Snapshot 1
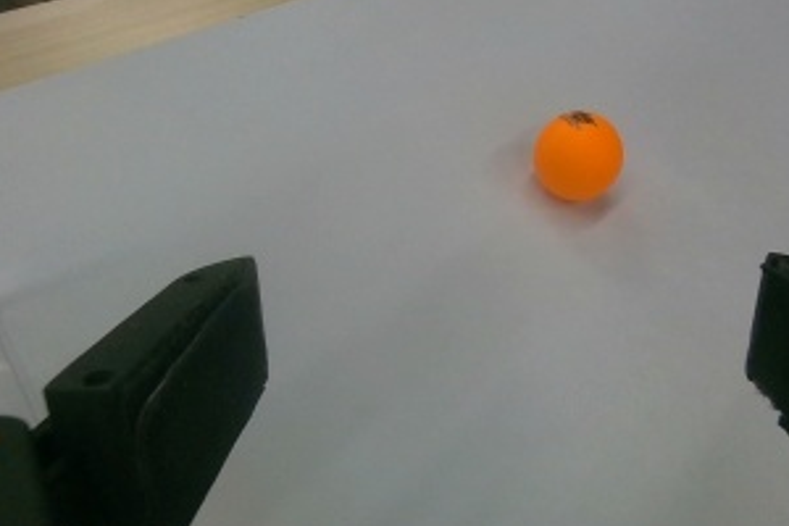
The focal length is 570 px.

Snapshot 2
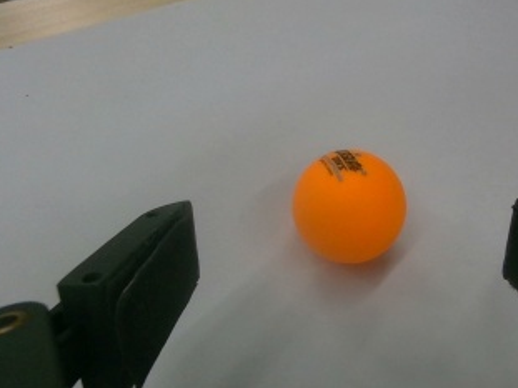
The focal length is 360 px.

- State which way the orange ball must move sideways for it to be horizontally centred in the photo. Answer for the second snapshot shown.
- left
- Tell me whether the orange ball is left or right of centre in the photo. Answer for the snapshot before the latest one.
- right
